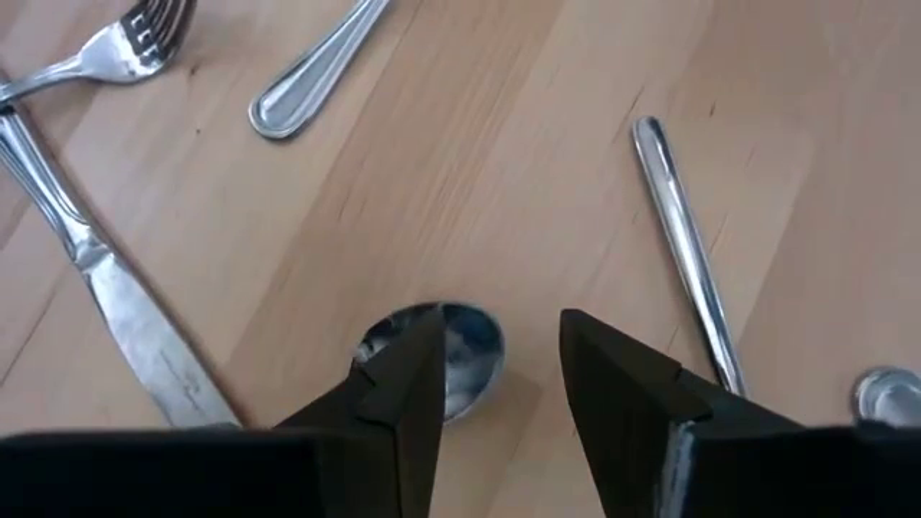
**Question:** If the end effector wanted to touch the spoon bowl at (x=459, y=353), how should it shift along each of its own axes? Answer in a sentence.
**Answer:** That's 1.0 cm left, 1.8 cm down and 2.1 cm forward.

